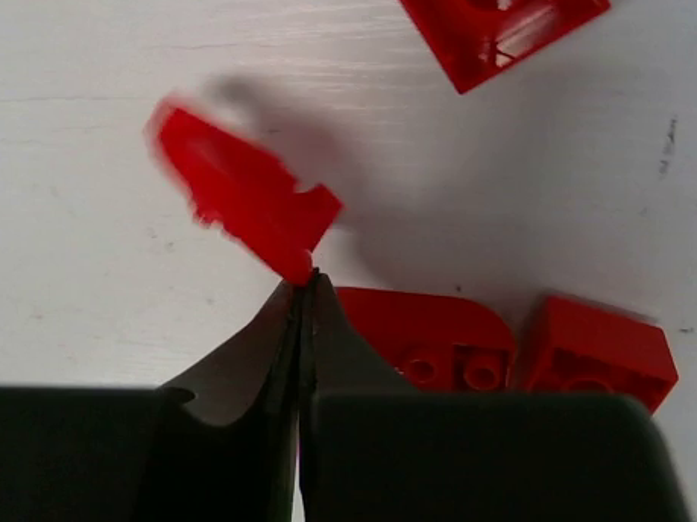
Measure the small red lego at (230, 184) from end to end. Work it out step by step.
Real size ≈ 4.4 cm
Edge pixels: (155, 136), (318, 242)
Size in the image = √((318 - 155)² + (242 - 136)²) = 194 px
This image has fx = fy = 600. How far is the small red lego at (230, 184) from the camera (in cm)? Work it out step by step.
Distance = focal length × real size / size in the image = 600 × 4.4 / 194 = 13.6 cm
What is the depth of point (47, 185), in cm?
19.0
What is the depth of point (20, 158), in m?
0.186
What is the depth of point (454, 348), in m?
0.161
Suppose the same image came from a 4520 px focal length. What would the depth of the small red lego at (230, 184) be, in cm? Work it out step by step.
Distance = focal length × real size / size in the image = 4520 × 4.4 / 194 = 102.5 cm
